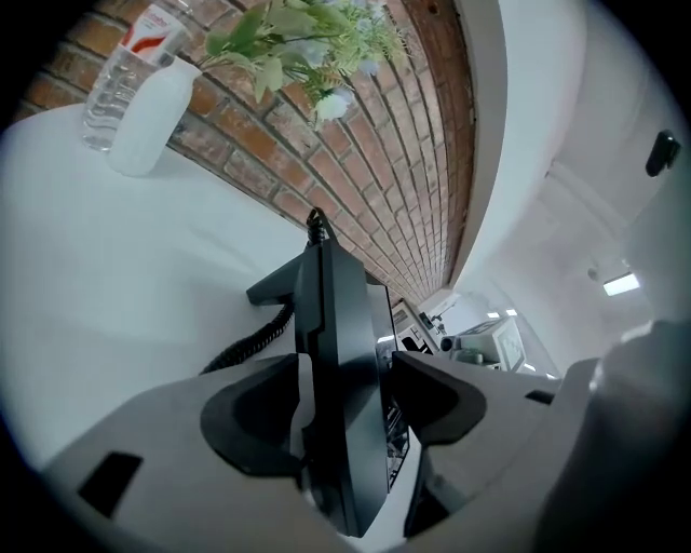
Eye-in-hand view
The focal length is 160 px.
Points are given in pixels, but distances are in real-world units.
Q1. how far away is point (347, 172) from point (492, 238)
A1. about 1433 mm

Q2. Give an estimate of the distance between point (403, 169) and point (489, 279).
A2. about 3108 mm

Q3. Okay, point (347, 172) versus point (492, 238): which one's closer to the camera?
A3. point (347, 172)

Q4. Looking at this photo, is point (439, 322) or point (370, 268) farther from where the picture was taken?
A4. point (439, 322)

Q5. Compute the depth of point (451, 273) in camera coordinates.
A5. about 1998 mm

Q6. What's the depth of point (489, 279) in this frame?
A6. about 2383 mm

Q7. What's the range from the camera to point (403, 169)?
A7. about 433 mm

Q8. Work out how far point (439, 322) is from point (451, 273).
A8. about 3120 mm

